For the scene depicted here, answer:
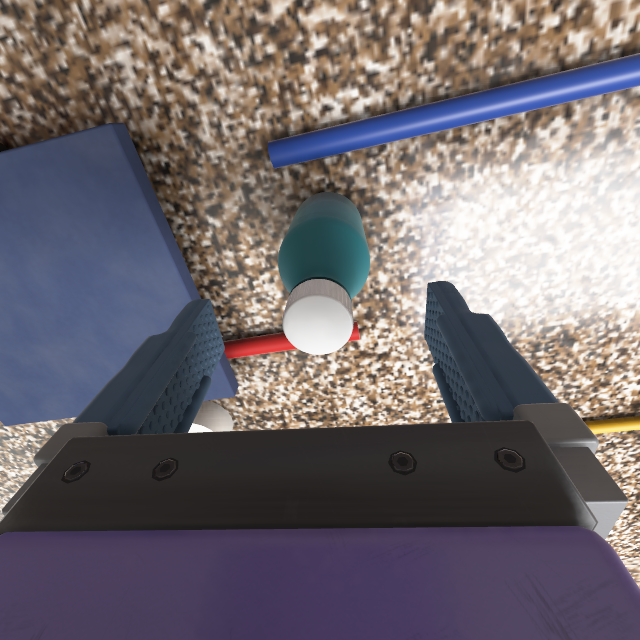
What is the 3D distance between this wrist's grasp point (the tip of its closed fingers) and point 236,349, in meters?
0.192

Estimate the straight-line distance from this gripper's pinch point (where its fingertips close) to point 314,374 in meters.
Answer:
0.213

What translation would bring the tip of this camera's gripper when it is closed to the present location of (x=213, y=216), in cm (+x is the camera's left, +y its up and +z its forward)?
(8.8, 8.5, 12.5)

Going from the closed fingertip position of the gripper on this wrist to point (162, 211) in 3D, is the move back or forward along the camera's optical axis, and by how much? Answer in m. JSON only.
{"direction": "forward", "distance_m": 0.102}

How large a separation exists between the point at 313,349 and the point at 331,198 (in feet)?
0.444

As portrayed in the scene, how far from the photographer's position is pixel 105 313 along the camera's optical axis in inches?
11.29

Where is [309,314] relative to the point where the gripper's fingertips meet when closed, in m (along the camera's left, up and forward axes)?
(0.004, 0.001, -0.016)

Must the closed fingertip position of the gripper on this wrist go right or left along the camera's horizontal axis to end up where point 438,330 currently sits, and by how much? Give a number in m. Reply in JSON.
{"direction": "right", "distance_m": 0.046}

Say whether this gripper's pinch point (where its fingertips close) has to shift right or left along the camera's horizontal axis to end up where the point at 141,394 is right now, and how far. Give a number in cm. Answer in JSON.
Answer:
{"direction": "left", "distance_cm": 5.2}

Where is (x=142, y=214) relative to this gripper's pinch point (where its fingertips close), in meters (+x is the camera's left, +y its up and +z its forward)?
(0.127, 0.075, 0.088)

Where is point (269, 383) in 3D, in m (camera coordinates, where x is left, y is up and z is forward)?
(0.055, -0.069, 0.367)

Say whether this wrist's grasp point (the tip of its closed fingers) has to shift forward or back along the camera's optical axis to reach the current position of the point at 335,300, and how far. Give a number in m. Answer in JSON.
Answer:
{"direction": "back", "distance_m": 0.020}

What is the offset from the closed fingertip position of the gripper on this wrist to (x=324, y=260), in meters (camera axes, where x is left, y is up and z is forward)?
(-0.003, 0.028, 0.012)

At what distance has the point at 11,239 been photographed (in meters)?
0.255

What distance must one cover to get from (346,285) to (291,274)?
3.0 cm

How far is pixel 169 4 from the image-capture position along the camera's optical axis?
0.697 feet

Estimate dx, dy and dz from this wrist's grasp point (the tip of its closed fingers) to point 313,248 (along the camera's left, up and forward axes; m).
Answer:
(0.003, 0.035, 0.018)

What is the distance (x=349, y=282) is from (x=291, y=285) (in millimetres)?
30

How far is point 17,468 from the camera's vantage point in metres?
0.466

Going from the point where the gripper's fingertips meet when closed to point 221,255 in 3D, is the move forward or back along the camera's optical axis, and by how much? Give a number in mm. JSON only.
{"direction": "forward", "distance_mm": 142}
